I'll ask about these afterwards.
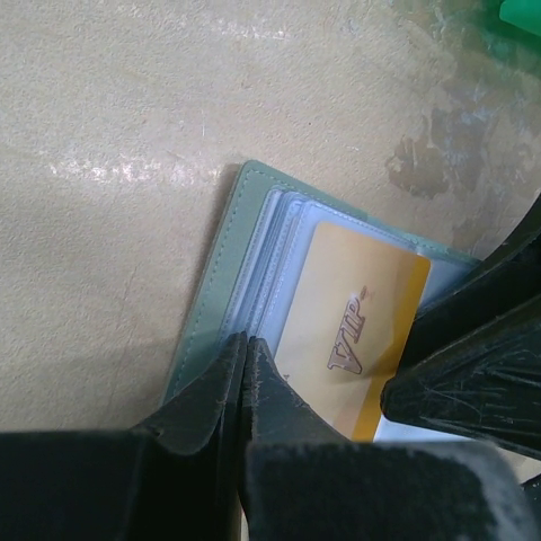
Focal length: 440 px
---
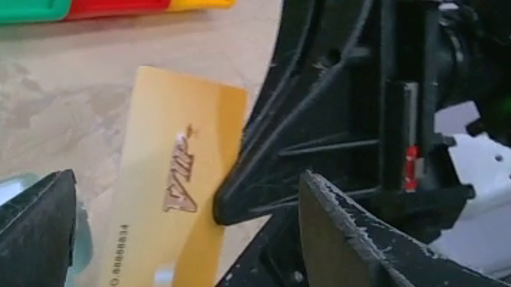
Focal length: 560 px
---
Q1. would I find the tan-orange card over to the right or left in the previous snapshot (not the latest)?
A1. right

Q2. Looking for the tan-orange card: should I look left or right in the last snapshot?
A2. left

